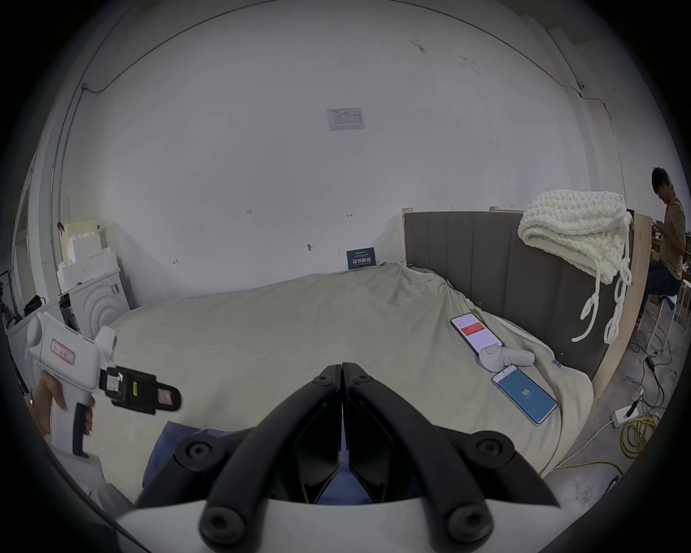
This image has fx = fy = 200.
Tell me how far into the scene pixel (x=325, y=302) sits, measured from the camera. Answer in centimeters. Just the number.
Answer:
81.1
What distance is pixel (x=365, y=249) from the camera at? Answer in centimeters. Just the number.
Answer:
128.4
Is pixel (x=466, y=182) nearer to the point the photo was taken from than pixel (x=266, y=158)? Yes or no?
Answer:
No.
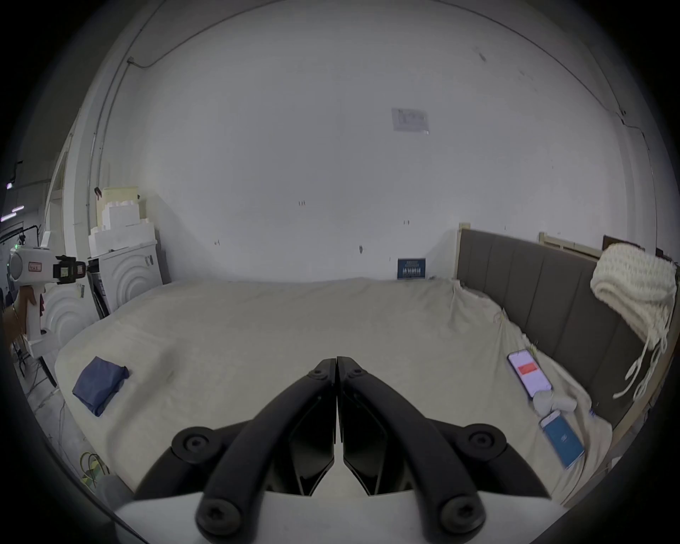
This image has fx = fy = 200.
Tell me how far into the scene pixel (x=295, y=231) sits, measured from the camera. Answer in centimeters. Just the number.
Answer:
118.2
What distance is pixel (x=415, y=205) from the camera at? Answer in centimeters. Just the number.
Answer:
108.8
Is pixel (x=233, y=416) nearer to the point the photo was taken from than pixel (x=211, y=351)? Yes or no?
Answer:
Yes.
